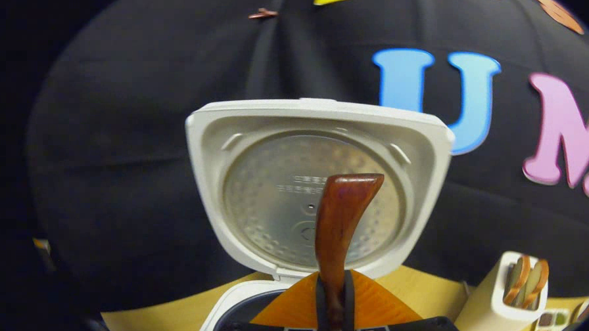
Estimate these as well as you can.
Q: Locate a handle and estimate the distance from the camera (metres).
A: (x=339, y=224), 0.092 metres
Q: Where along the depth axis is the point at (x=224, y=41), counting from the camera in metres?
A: 0.676 metres
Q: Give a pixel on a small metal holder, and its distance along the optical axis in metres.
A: No small metal holder in view, so I can't say.
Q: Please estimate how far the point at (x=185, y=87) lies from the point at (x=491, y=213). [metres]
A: 1.095 metres
